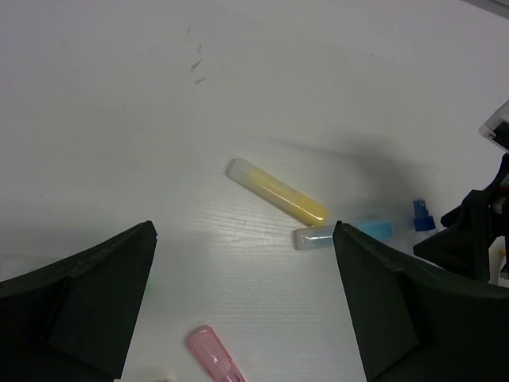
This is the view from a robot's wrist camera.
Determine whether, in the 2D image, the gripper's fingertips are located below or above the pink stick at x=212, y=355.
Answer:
Above.
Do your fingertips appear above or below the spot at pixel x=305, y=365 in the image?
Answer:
Above.
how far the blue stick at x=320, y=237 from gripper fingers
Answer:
215 millimetres.
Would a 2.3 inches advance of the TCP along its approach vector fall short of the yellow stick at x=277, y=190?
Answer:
Yes.
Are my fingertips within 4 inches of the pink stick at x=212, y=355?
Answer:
No.
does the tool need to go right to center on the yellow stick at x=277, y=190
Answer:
Yes.
